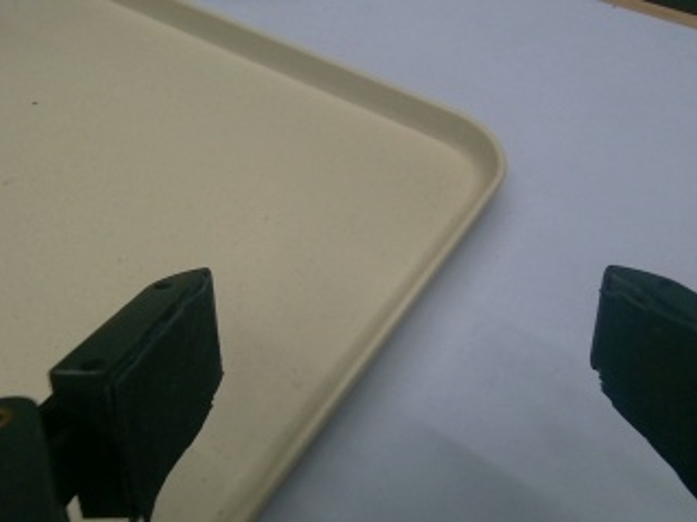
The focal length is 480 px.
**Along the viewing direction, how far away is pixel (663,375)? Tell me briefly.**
Around 75 millimetres.

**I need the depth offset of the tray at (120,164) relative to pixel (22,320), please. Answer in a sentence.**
My estimate is 45 millimetres.

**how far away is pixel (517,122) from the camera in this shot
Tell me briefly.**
Estimated at 227 millimetres.

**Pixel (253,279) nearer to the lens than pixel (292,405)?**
no

